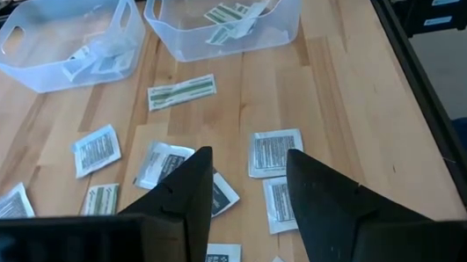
After a 180-degree roll of the camera about its lens axis, is the green strip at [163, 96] pictured to the right or left of the white packet at [281, 221]?
right
Making a collage where they overlap and the real depth order is kept, which of the green strip or the white packet at [281, 221] goes behind?
the green strip
In standard image coordinates, where y grows downward, which of the green strip or the white packet at [281, 221] has the smaller y value?
the green strip
Which side edge of the image is the white packet at [281, 221] not nearer to than the green strip, right or left?
left
